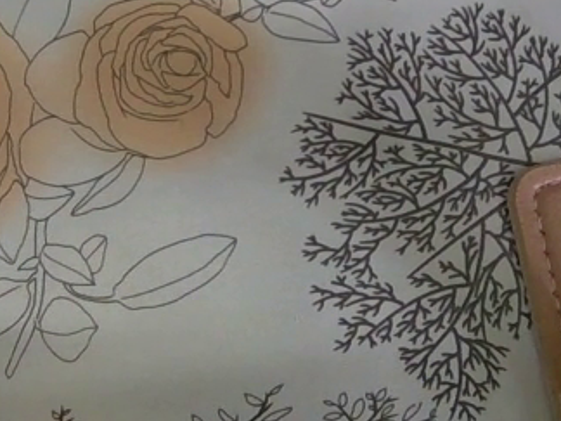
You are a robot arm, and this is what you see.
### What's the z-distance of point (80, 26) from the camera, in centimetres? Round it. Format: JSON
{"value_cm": 10}

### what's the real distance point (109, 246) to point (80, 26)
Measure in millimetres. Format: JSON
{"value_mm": 35}

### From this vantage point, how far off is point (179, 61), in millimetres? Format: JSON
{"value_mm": 103}

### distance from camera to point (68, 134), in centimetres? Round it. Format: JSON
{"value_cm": 10}

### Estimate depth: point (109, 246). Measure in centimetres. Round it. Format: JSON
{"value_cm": 11}

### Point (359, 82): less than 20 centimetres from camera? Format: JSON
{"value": true}

